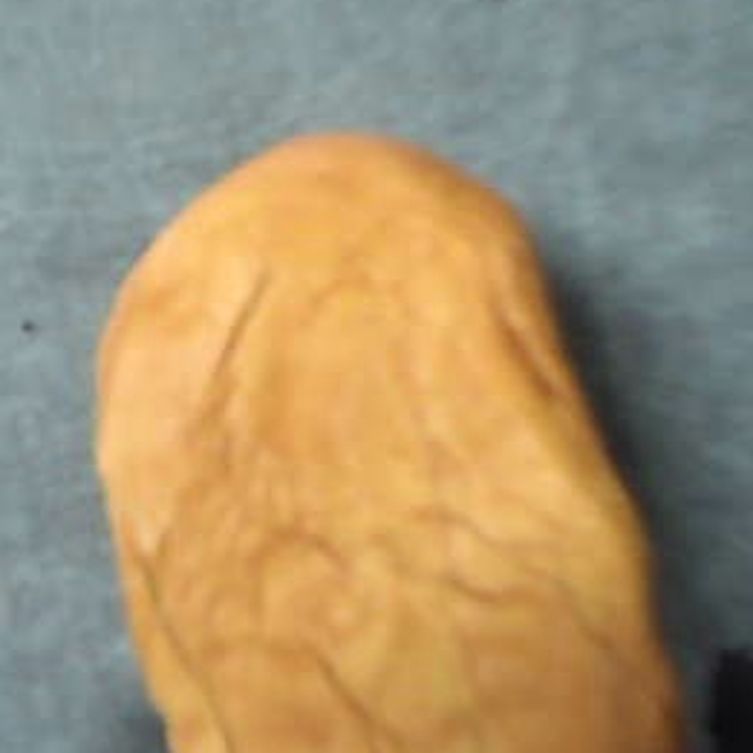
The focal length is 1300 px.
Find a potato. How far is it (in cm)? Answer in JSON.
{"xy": [382, 546], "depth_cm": 11.5}
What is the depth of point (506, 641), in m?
0.113
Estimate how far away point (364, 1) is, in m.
0.169
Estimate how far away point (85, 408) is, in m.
0.163
